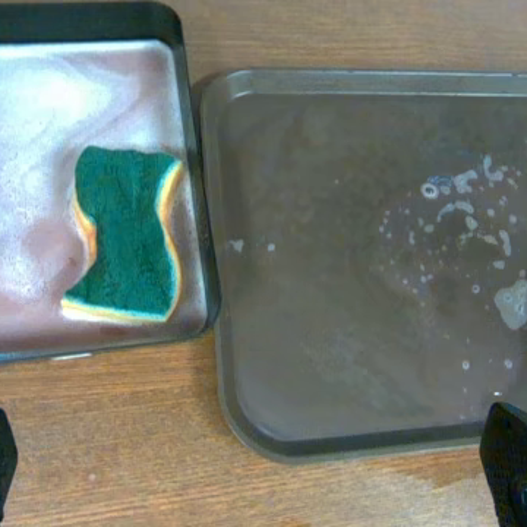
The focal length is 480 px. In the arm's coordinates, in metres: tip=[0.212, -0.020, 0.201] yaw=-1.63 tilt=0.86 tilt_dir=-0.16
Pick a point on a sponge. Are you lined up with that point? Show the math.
Sponge: pixel (125, 292)
Going straight down, the gripper lands at: (210, 451)
Gap right in the picture ~ -0.055 m
Gap up in the picture ~ 0.088 m
Picture right, in the arm's axes = (cos(yaw), sin(yaw)) = (cos(-1.63), sin(-1.63)) = (-0.059, -0.998)
Picture up, in the arm's axes = (-sin(yaw), cos(yaw)) = (0.998, -0.059)
Move = gap right * picture right + gap up * picture up = -0.055 * (-0.059, -0.998) + 0.088 * (0.998, -0.059) = (0.091, 0.050) m
New position = tip + move = (0.212, -0.020) + (0.091, 0.050) = (0.303, 0.030) m
Length of the move = sqrt(0.091**2 + 0.050**2) = 0.104 m
Lined up (within 0.02 m)? 0.104 >= 0.02, so no
